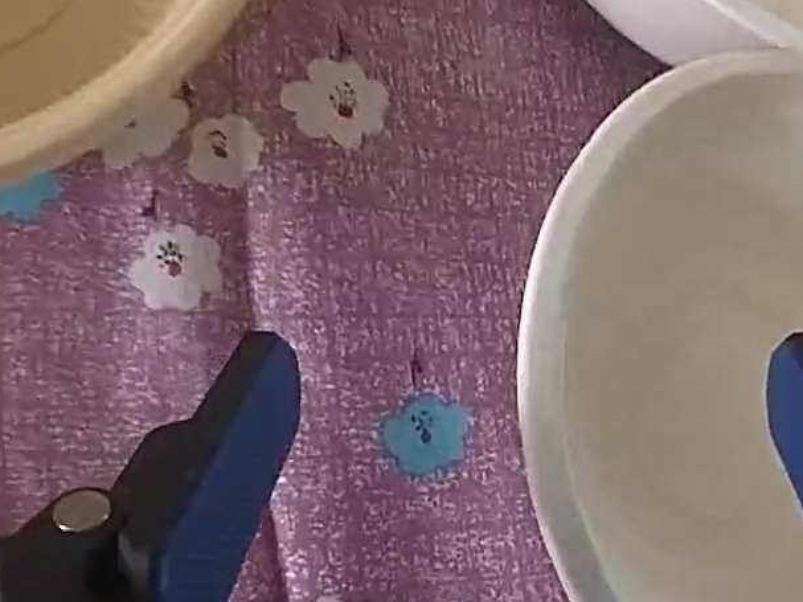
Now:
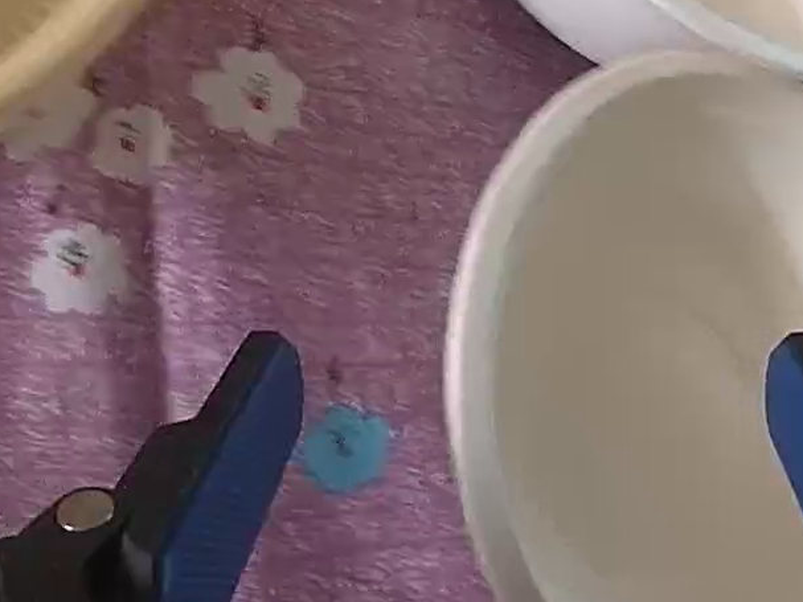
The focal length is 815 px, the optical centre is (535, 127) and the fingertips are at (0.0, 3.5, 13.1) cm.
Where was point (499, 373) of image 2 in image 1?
[567, 364]
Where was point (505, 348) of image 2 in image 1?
[573, 340]
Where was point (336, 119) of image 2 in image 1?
[419, 123]
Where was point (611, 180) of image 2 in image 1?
[679, 178]
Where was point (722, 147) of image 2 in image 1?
[789, 144]
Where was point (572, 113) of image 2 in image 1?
[638, 114]
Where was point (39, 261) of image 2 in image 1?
[137, 261]
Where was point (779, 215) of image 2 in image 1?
out of view
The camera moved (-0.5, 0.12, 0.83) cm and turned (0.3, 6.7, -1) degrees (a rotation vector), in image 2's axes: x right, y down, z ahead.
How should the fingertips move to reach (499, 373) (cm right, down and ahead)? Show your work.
In image 1: (567, 364)
Lens distortion: too large to triangulate
Estimated depth ≈ 11.7 cm
Right of the camera ≈ -0.5 cm
Down from the camera ≈ 3.7 cm
Offset = (right, down, depth) - fingertips = (-0.5, 3.7, 11.7) - (0.0, 3.5, 13.1) = (-0.5, 0.2, -1.4) cm
Would the fingertips close on that exact spot? yes
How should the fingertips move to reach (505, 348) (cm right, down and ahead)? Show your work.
In image 1: (573, 340)
Lens distortion: too large to triangulate
Estimated depth ≈ 12.1 cm
Right of the camera = (x - centre x) · depth / focal length = (505 - 535) · 12.1 / 815 = -0.4 cm
Down from the camera = (y - centre y) · depth / focal length = (348 - 127) · 12.1 / 815 = 3.3 cm
Offset = (right, down, depth) - fingertips = (-0.4, 3.3, 12.1) - (0.0, 3.5, 13.1) = (-0.4, -0.2, -1.0) cm
Would the fingertips close on that exact spot? yes
